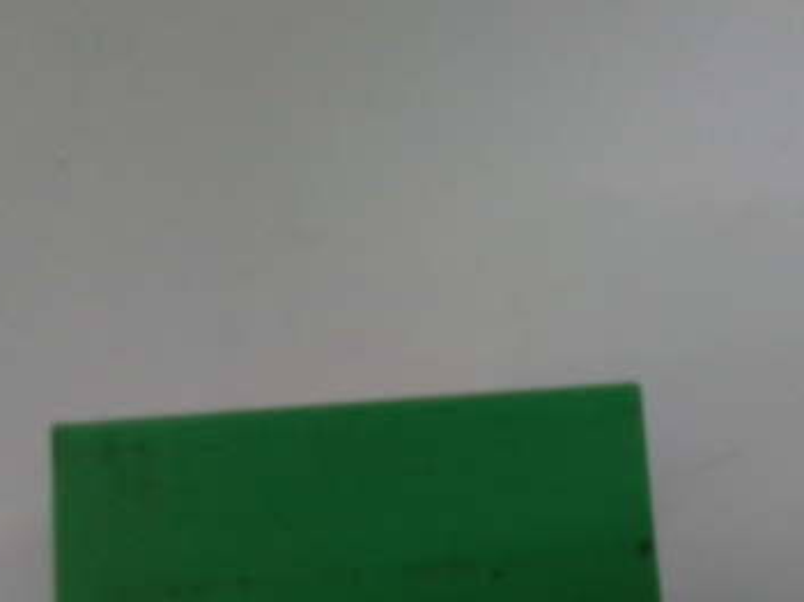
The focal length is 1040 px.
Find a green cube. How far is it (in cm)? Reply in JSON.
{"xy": [352, 536], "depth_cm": 8.4}
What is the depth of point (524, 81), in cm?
16.9
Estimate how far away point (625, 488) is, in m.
0.085
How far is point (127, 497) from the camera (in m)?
0.086
